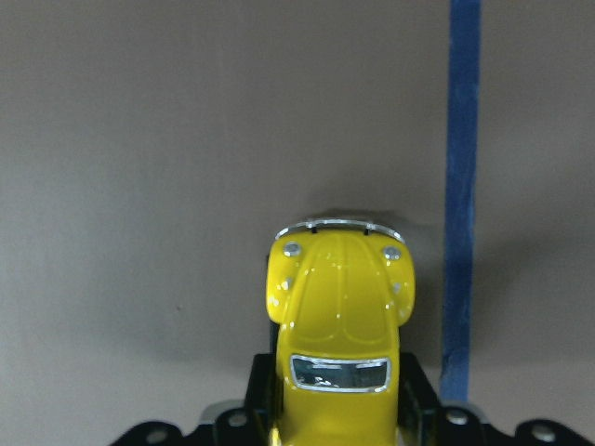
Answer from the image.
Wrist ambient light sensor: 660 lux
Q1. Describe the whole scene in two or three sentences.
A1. A shiny yellow toy car, shaped like a classic Beetle, sits between the black jaws of a gripper at the bottom of the view. Beneath it is a plain greyish surface with a strip of blue running along it to the right of the car. The rest of the surface is empty apart from soft shadows.

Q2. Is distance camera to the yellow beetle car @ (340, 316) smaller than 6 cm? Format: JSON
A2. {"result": false}

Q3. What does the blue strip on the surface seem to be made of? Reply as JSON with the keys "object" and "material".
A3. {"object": "blue strip", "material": "adhesive tape"}

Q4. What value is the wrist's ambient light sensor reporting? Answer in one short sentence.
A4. The ambient light sensor reads 660 lux.

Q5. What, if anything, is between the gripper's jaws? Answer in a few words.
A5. A yellow toy car

